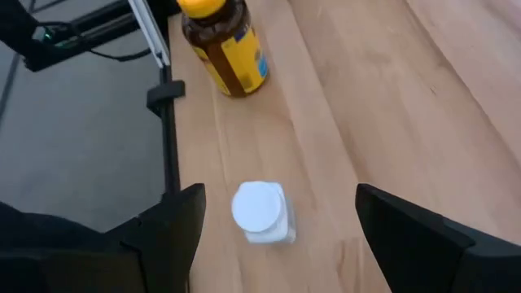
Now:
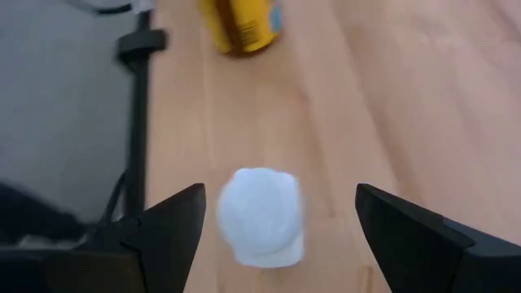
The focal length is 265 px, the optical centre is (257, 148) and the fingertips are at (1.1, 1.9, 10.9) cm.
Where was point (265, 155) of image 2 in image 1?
[265, 169]
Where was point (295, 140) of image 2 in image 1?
[286, 156]
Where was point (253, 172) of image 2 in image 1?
[252, 184]
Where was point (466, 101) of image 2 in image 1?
[409, 116]
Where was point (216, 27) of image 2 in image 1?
[221, 80]
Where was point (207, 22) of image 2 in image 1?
[213, 76]
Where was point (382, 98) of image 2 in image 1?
[346, 118]
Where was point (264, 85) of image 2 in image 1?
[259, 117]
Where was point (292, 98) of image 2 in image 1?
[281, 124]
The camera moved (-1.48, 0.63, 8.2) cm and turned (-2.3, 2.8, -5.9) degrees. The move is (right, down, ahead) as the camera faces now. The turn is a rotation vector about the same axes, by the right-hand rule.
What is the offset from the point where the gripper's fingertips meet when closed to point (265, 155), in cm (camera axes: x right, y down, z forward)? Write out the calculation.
In image 1: (265, 169)
Lens distortion: small
With the camera's turn undone = (265, 169) rotated by (2.3, -2.8, 5.9) degrees = (250, 158)
Parallax in x = 250 - 265 = -15 px
Pixels from centre = 250 - 257 = -7 px
Depth = (focal length * move right - pixels from centre * move ahead) / parallax = (265 * (-1.48) - (-7) * 8.2) / (-15) = (-392.2 - (-57.4)) / (-15) = -334.8 / (-15) = 22.3 cm
Right of the camera = (x - centre x) * depth / focal length = (265 - 257) * 22.3 / 265 = 0.7 cm
Down from the camera = (y - centre y) * depth / focal length = (155 - 148) * 22.3 / 265 = 0.6 cm
From the fingertips = (right, down, depth) - fingertips = (0.7, 0.6, 22.3) - (1.1, 1.9, 10.9) = (-0.4, -1.3, 11.4) cm
Between the fingers? no
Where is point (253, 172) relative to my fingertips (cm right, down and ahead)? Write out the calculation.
In image 1: (252, 184)
Lens distortion: small
With the camera's turn undone = (252, 184) rotated by (2.3, -2.8, 5.9) degrees = (236, 172)
Parallax in x = 236 - 253 = -17 px
Pixels from centre = 236 - 257 = -21 px
Depth = (focal length * move right - pixels from centre * move ahead) / parallax = (265 * (-1.48) - (-21) * 8.2) / (-17) = (-392.2 - (-172.2)) / (-17) = -220 / (-17) = 12.9 cm
Right of the camera = (x - centre x) * depth / focal length = (253 - 257) * 12.9 / 265 = -0.2 cm
Down from the camera = (y - centre y) * depth / focal length = (172 - 148) * 12.9 / 265 = 1.2 cm
From the fingertips = (right, down, depth) - fingertips = (-0.2, 1.2, 12.9) - (1.1, 1.9, 10.9) = (-1.3, -0.7, 2.0) cm
Between the fingers? no
